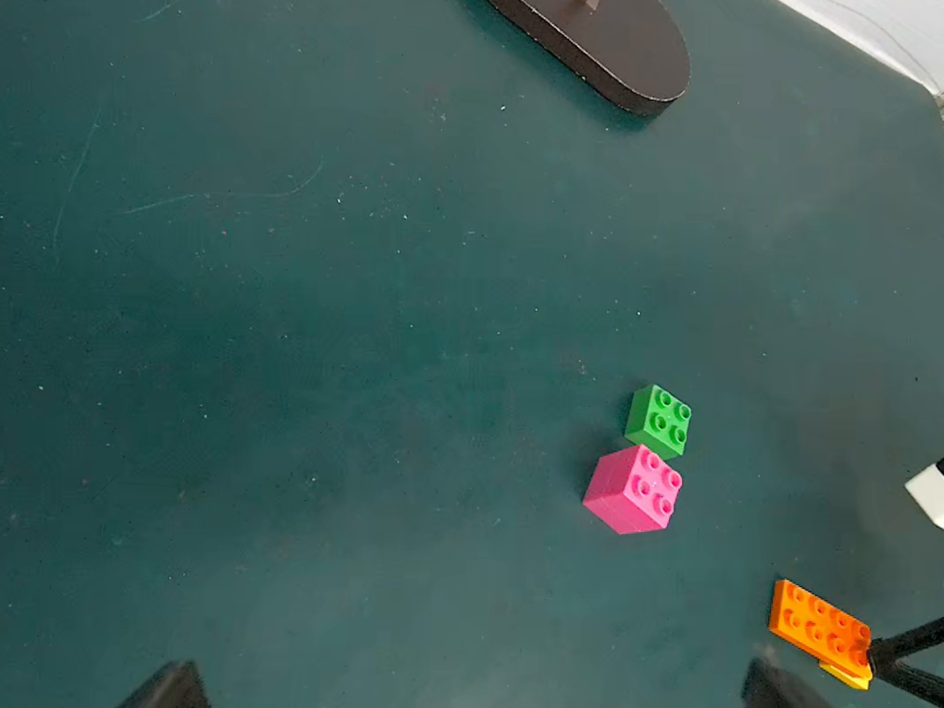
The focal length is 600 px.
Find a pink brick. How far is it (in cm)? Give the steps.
Position in the image: (632, 488)
Edges: (598, 463), (668, 518)
Size in pixels = √((668 − 598)² + (518 − 463)²) = 89 px
Physical size ≈ 4.6 cm
Depth = focal length × physical size ÷ size in pixels = 600 × 4.6 ÷ 89 = 31.0 cm
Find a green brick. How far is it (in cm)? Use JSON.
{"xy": [661, 414], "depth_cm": 35.6}
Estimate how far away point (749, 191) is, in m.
0.507
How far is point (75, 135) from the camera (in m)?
0.276
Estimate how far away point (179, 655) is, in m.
0.234
